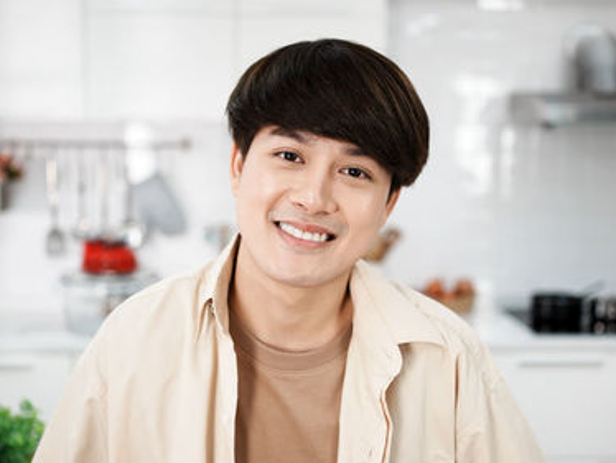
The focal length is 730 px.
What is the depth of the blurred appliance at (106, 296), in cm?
290.2
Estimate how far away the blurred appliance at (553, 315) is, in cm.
296.9
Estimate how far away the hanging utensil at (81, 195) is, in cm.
329.5
